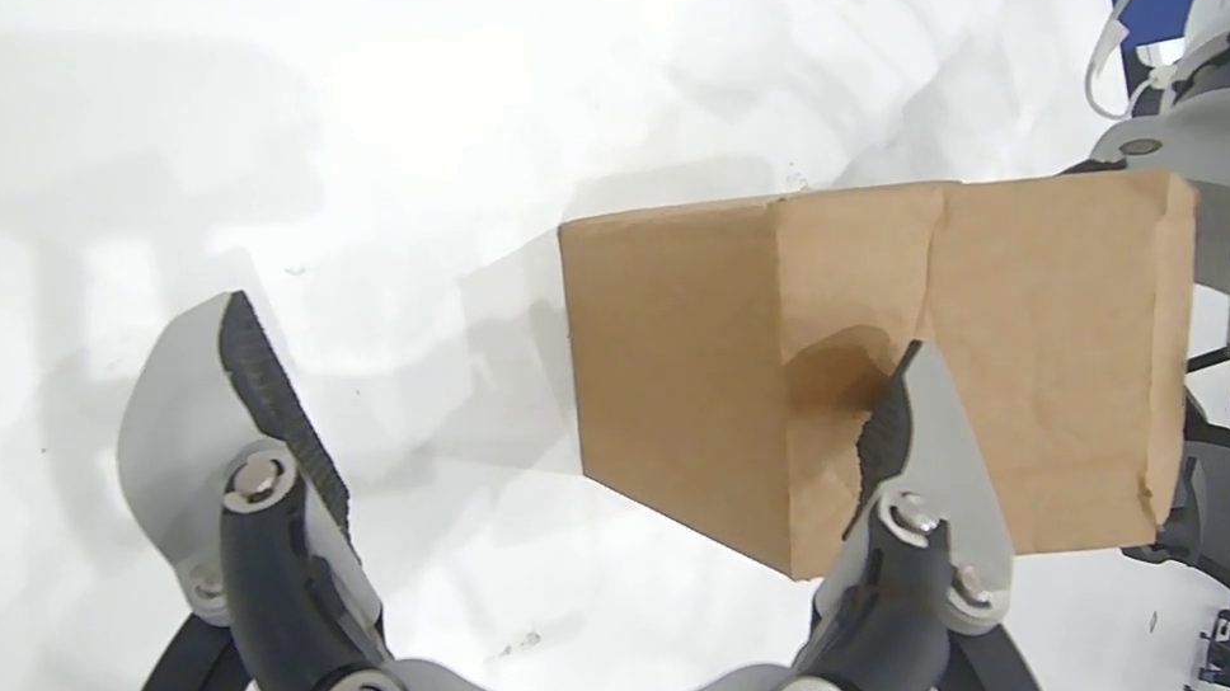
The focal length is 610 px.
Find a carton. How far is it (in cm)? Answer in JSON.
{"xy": [973, 349], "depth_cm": 11.9}
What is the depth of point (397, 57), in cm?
15.4
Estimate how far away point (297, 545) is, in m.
0.072
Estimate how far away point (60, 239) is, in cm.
11.8
